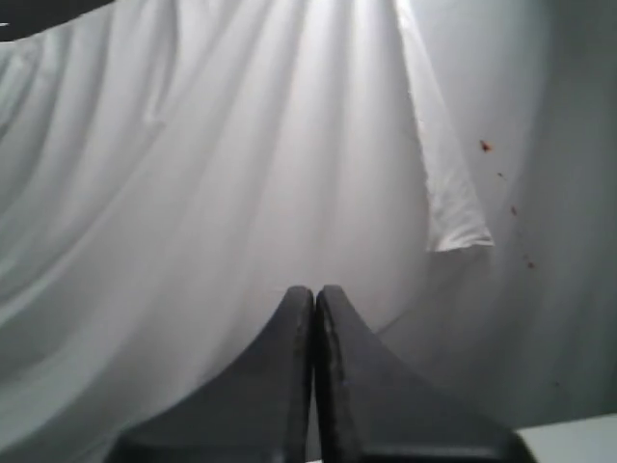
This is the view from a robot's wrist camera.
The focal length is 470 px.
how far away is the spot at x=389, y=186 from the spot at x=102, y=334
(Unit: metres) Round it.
0.69 m.

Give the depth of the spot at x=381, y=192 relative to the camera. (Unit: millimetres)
935 mm.

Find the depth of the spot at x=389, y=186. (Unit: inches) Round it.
37 in.

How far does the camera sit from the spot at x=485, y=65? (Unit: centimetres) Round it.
87 cm.

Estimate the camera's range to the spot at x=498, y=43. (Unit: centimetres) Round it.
86 cm.

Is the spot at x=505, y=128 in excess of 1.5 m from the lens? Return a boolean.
False

